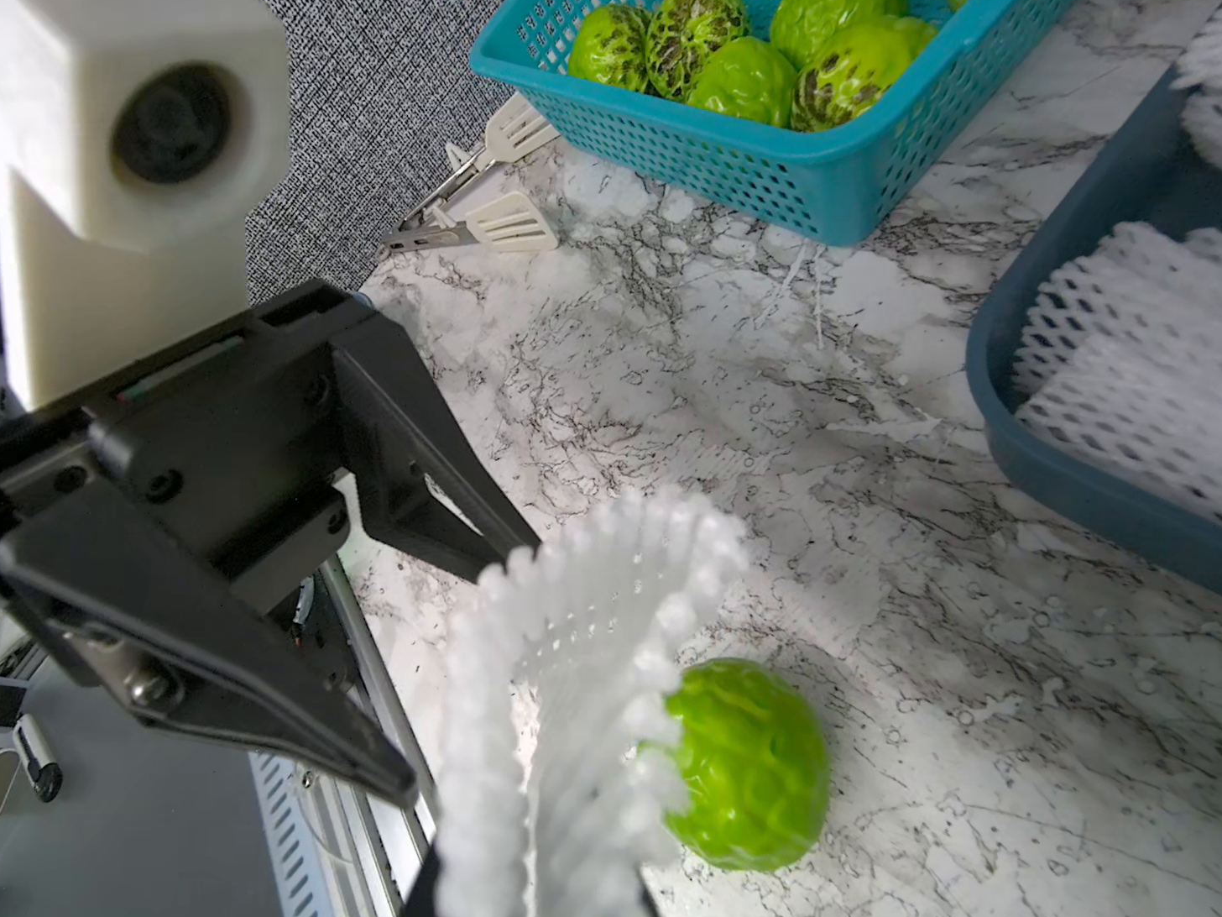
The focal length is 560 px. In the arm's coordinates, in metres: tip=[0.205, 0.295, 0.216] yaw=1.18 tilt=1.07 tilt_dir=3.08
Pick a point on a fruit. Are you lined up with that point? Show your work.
Fruit: pixel (752, 755)
Spot straight below the gripper: (741, 819)
Error right in the picture ≈ 0.007 m
Error up in the picture ≈ 0.019 m
Picture right, in the arm's axes = (cos(yaw), sin(yaw)) = (cos(1.18), sin(1.18)) = (0.381, 0.925)
Picture up, in the arm's axes = (-sin(yaw), cos(yaw)) = (-0.925, 0.381)
Move = error right × picture right + error up × picture up = 0.007 × (0.381, 0.925) + 0.019 × (-0.925, 0.381) = (-0.015, 0.014) m
Target = tip + move = (0.205, 0.295) + (-0.015, 0.014) = (0.190, 0.309) m
Distance to move = √((-0.015)² + 0.014²) = 0.021 m
Lined up (within 0.02 m)? 0.021 ≥ 0.02, so no
